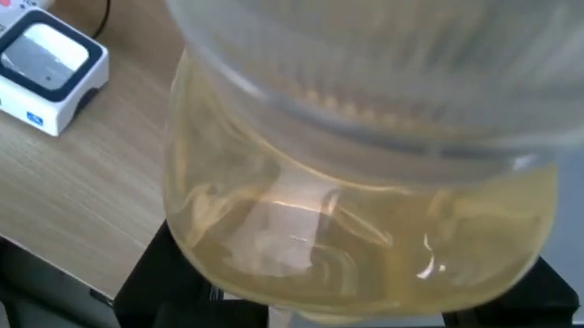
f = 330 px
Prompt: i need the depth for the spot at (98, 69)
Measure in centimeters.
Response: Around 41.3 cm.

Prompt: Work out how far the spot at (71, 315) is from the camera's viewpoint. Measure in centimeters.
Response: Around 94.2 cm.

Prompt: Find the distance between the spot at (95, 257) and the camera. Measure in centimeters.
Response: Around 38.9 cm.

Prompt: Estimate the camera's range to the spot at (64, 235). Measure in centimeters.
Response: Around 38.1 cm.

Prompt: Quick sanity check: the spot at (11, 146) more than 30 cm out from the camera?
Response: Yep.

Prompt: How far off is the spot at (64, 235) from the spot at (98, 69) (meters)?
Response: Around 0.207 m.

